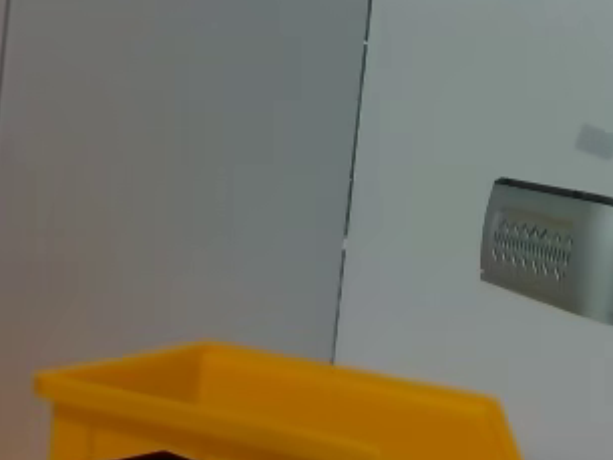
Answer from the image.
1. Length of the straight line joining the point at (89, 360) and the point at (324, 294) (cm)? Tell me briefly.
~28.1 cm
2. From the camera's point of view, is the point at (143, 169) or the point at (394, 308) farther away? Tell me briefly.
That would be the point at (394, 308).
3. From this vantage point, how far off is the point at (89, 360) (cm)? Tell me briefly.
73.0 cm from the camera.
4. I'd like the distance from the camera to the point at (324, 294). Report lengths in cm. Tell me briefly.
97.3 cm.
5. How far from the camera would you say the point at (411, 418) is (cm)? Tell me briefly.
Close to 63.6 cm.
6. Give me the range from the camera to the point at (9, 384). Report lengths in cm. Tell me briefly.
Maybe 67.5 cm.
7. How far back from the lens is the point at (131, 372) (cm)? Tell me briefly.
64.6 cm from the camera.
